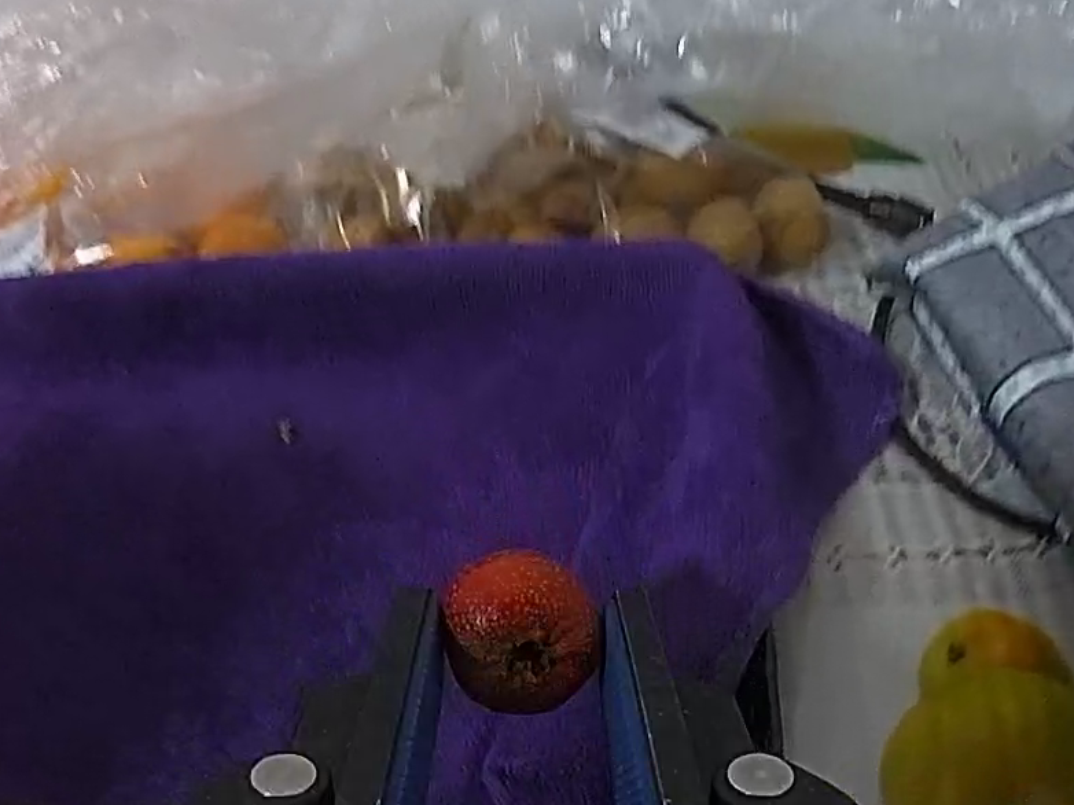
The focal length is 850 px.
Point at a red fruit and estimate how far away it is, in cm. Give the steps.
Pixel: (518, 631)
Edge pixels: (520, 550), (520, 715)
Span in pixels = 715 - 550 = 165 px
True span ≈ 2.3 cm
Distance = focal length × true span / span in pixels = 850 × 2.3 / 165 = 11.8 cm
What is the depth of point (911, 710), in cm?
15.3
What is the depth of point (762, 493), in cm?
15.3
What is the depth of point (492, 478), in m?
0.20
